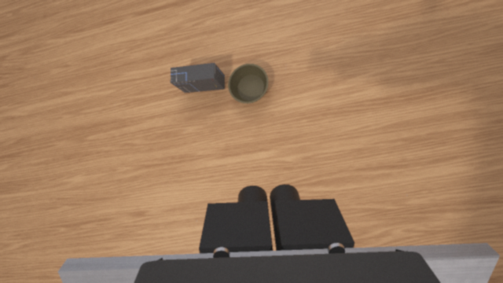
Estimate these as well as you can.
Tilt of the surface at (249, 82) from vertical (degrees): 90
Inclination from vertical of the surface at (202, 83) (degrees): 1
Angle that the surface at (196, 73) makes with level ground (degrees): 0
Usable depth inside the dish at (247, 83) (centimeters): 1.6
